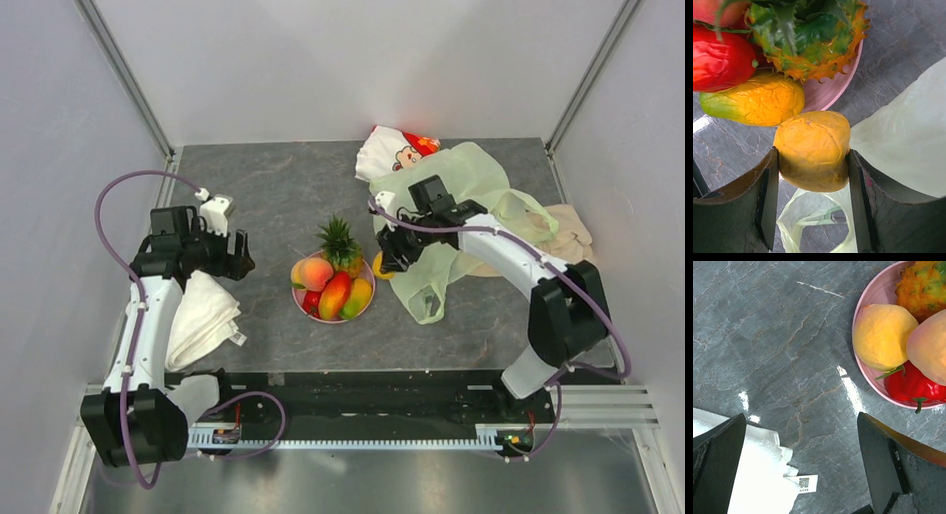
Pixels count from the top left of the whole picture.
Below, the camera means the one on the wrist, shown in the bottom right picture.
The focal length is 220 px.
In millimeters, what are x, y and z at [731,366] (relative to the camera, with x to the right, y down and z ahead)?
(-114, -28, 281)

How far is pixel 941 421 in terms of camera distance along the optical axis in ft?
1.15

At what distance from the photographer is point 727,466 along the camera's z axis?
0.11 metres

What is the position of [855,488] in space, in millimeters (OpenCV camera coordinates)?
(53, 149, 327)

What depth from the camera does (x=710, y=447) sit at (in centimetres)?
8.9

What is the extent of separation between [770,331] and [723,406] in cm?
11.7

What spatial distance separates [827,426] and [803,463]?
6.2 cm

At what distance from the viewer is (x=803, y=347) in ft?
0.98

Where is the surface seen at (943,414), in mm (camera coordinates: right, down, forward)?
(189, 42, 352)

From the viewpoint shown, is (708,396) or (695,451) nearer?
(695,451)

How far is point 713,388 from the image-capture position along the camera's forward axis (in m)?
0.28

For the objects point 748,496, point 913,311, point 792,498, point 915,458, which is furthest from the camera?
point 792,498

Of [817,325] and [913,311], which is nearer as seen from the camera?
[913,311]

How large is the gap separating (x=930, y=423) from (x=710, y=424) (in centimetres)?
31.1

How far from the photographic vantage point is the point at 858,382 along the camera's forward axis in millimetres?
319

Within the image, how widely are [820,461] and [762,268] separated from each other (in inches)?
10.65

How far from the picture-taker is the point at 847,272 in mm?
307

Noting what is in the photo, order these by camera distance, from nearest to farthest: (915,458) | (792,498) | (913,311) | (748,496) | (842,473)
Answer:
(915,458) < (748,496) < (913,311) < (792,498) < (842,473)

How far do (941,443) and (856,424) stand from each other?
144 millimetres

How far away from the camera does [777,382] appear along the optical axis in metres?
0.29

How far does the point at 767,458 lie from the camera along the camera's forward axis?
0.810 feet

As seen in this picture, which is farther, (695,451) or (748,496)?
(748,496)

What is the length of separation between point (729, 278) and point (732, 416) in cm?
17.7
